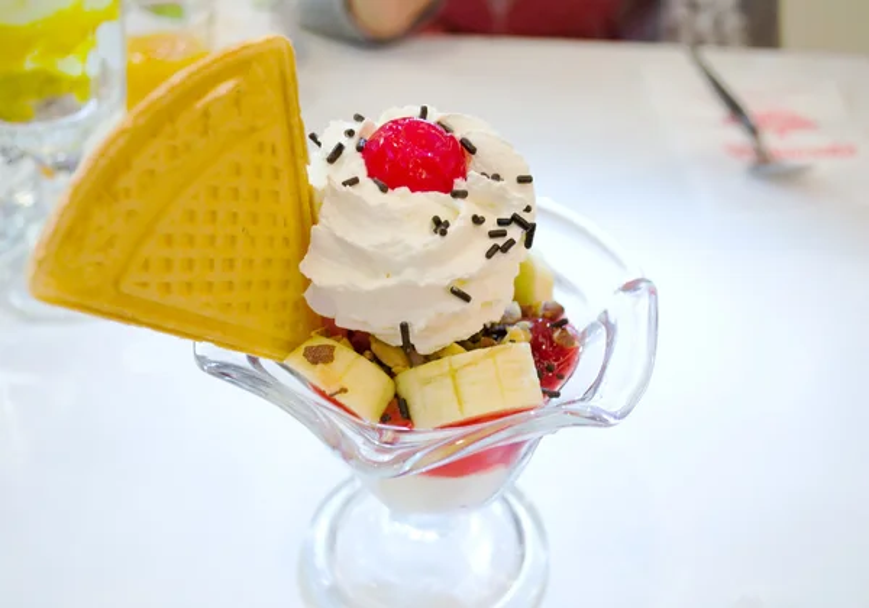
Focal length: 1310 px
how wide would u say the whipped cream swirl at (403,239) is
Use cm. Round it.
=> 5 cm
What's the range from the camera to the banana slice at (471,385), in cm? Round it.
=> 27 cm
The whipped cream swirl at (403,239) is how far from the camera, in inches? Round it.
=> 11 in
